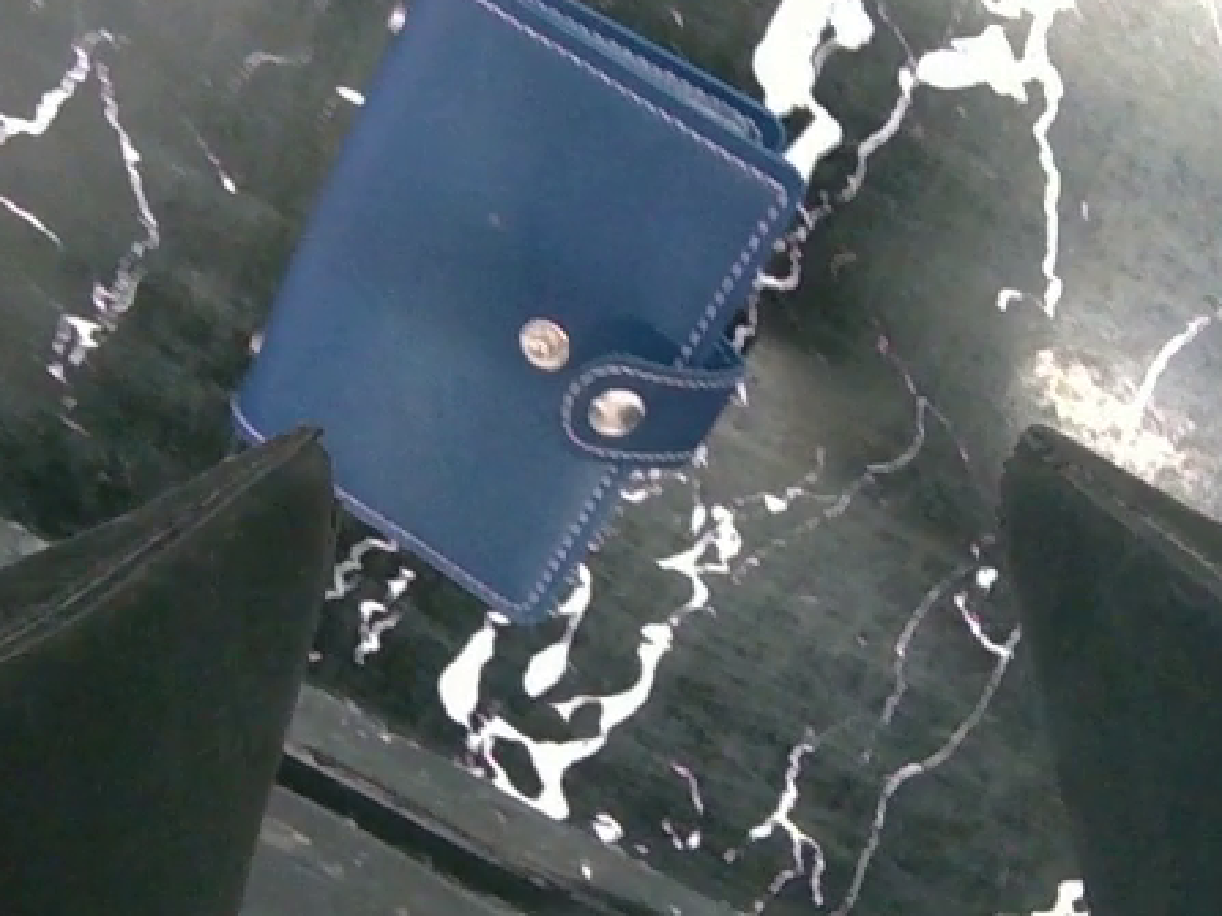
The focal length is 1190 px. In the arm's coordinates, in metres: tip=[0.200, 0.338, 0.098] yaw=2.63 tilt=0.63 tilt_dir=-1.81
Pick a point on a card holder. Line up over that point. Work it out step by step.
Card holder: at (553, 217)
Spot straight below the gripper: (694, 313)
Gap right in the picture ≈ -0.024 m
Gap up in the picture ≈ 0.015 m
Picture right, in the arm's axes = (cos(yaw), sin(yaw)) = (cos(2.63), sin(2.63)) = (-0.872, 0.490)
Picture up, in the arm's axes = (-sin(yaw), cos(yaw)) = (-0.490, -0.872)
Move = gap right × picture right + gap up × picture up = -0.024 × (-0.872, 0.490) + 0.015 × (-0.490, -0.872) = (0.014, -0.025) m
Target = tip + move = (0.200, 0.338) + (0.014, -0.025) = (0.214, 0.313) m
Distance to move = √(0.014² + (-0.025)²) = 0.029 m
Already lined up (within 0.02 m)? 0.029 ≥ 0.02, so no
